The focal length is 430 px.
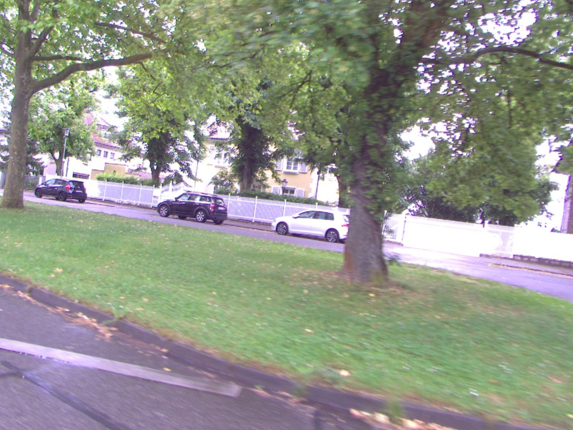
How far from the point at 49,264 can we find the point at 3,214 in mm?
7988

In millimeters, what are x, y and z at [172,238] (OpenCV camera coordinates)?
(-3228, 634, 12228)

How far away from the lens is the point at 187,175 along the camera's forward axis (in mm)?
37042

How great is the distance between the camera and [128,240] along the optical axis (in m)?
11.0

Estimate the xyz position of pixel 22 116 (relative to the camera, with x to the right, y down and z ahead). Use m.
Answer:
(-8.98, -3.22, 14.63)

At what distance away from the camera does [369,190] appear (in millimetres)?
7675

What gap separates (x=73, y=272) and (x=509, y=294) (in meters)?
8.60

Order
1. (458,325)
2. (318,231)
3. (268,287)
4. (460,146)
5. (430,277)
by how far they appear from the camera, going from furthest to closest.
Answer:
(318,231) → (460,146) → (430,277) → (268,287) → (458,325)

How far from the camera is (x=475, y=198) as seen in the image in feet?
36.6

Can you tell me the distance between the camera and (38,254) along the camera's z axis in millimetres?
8478

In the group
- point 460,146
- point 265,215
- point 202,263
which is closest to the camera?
point 202,263

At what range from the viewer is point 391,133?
776 centimetres

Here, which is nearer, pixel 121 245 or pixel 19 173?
pixel 121 245

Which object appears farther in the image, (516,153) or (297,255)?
(297,255)

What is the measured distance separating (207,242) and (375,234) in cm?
571

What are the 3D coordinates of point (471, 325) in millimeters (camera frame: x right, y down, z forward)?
(2693, 1551, 6351)

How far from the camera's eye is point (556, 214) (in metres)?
25.9

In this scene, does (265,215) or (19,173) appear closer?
(19,173)

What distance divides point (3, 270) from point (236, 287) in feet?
12.6

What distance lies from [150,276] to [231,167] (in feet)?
86.3

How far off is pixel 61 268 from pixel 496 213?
83.5 feet

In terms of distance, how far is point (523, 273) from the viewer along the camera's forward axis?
1516 centimetres

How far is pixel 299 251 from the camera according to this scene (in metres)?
12.7
